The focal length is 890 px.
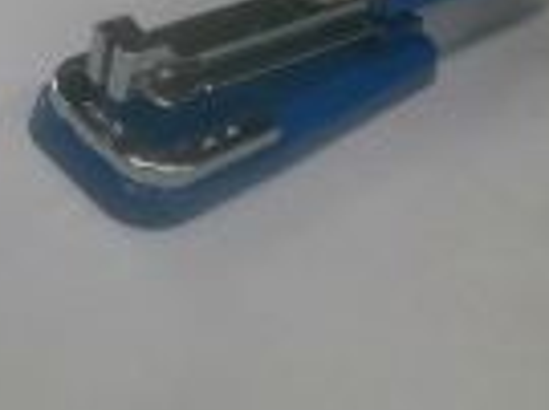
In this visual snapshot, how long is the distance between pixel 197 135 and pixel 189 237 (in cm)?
2.7

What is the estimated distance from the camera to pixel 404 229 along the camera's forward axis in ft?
0.836

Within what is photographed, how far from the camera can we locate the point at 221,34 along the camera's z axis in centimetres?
24.6

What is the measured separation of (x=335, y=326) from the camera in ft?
0.729

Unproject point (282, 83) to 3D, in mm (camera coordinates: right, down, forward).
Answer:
(1, -34, 260)

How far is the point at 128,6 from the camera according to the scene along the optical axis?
303mm

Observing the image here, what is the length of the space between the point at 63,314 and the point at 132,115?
5.8 centimetres

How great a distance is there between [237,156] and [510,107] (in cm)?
11.1

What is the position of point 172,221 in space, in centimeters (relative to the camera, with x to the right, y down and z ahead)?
(-2.7, 0.4, 23.2)

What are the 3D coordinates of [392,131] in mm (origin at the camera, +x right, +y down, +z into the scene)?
(35, -22, 286)

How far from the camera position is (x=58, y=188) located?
0.766 ft

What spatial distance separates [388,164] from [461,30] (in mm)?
88

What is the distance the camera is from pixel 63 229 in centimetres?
22.3

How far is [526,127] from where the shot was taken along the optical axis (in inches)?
11.99

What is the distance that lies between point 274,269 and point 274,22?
0.238 feet

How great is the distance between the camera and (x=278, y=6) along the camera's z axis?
0.262 metres

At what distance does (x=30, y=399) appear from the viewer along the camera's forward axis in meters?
0.185

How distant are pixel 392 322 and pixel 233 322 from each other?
1.63 inches
